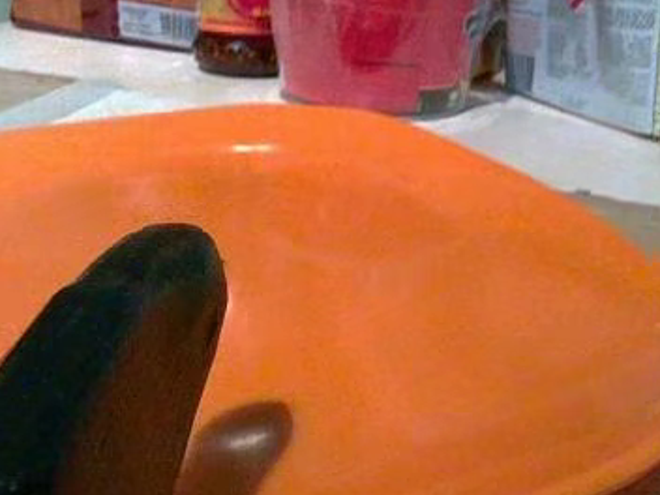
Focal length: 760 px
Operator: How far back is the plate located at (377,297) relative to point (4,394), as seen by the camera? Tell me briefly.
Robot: 11.4 cm behind.
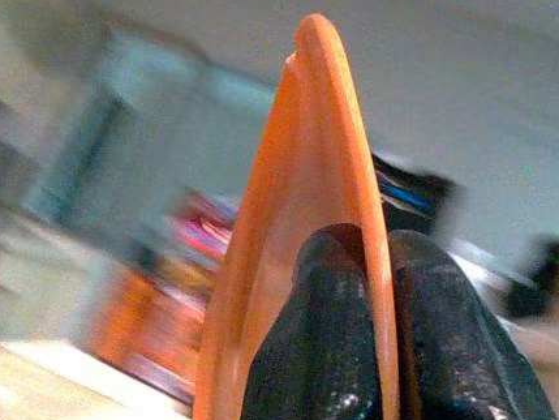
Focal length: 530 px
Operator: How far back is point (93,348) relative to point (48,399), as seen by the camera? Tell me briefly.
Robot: 16.3 cm behind.
